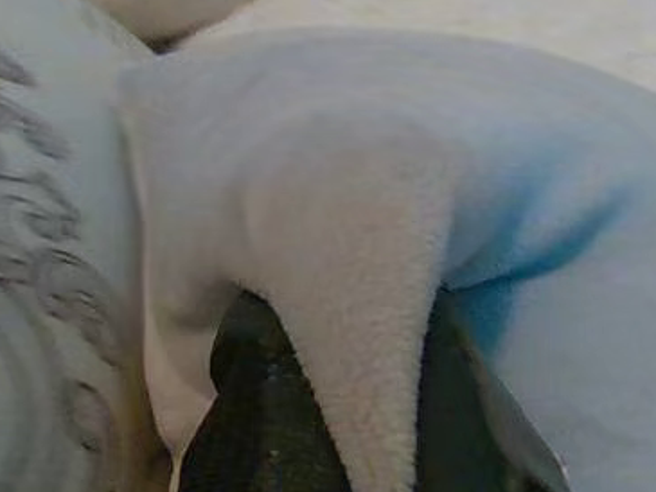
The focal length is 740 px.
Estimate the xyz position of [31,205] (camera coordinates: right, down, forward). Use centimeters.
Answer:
(-7.7, -1.0, 18.9)

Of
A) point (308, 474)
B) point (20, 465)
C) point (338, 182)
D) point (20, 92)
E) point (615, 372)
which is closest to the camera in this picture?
point (308, 474)

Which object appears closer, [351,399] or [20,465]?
[351,399]

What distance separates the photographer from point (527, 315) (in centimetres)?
10.8

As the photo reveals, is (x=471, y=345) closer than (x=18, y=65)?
Yes

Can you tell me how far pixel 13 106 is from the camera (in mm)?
213

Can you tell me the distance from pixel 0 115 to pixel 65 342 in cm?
7.8

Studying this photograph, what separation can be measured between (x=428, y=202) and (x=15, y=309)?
0.119 m

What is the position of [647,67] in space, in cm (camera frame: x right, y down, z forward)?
(21.1, -11.8, 49.7)

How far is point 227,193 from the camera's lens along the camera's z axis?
102mm

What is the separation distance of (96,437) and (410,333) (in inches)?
4.58

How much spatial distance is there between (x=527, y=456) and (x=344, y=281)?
0.022 meters

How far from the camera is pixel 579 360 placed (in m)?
0.106

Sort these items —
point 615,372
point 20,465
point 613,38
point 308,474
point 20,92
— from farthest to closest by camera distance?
1. point 613,38
2. point 20,92
3. point 20,465
4. point 615,372
5. point 308,474

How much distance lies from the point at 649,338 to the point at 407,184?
0.053m

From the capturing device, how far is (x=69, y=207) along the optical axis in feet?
0.654

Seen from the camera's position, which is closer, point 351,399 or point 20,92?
point 351,399

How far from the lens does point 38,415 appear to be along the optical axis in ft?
0.487

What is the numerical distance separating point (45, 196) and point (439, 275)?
152mm

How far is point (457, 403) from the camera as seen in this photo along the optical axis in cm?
6.3

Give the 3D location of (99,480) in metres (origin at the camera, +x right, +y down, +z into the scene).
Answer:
(-0.049, 0.051, 0.156)

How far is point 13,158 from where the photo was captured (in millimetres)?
196

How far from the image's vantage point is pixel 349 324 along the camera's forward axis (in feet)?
0.219
